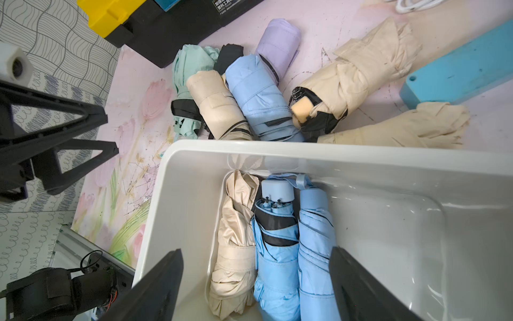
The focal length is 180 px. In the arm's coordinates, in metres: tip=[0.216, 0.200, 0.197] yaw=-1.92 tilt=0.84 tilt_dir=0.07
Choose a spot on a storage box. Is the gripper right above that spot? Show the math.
Storage box: pixel (421, 206)
Where the gripper would land: (300, 235)
Offset right in the image ≈ 0.130 m
Offset up in the image ≈ 0.030 m
Image right, in the arm's axes = (cos(yaw), sin(yaw)) = (cos(-1.92), sin(-1.92)) = (-0.342, -0.940)
Image up, in the arm's axes = (-sin(yaw), cos(yaw)) = (0.940, -0.342)
Move = offset right × image right + offset up × image up = 0.130 × (-0.342, -0.940) + 0.030 × (0.940, -0.342) = (-0.016, -0.132) m
Target = tip + move = (0.216, 0.200) + (-0.016, -0.132) = (0.200, 0.068) m
Length of the move = √((-0.016)² + (-0.132)²) = 0.133 m
Lined up (within 0.02 m)? 0.133 ≥ 0.02, so no
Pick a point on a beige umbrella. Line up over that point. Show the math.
Beige umbrella: pixel (431, 126)
Where the gripper would land: (300, 235)
Offset right in the image ≈ 0.136 m
Offset up in the image ≈ 0.101 m
Image right, in the arm's axes = (cos(yaw), sin(yaw)) = (cos(-1.92), sin(-1.92)) = (-0.342, -0.940)
Image up, in the arm's axes = (-sin(yaw), cos(yaw)) = (0.940, -0.342)
Move = offset right × image right + offset up × image up = 0.136 × (-0.342, -0.940) + 0.101 × (0.940, -0.342) = (0.048, -0.162) m
Target = tip + move = (0.216, 0.200) + (0.048, -0.162) = (0.264, 0.038) m
Length of the move = √(0.048² + (-0.162)²) = 0.169 m
Already lined up (within 0.02 m)? 0.169 ≥ 0.02, so no
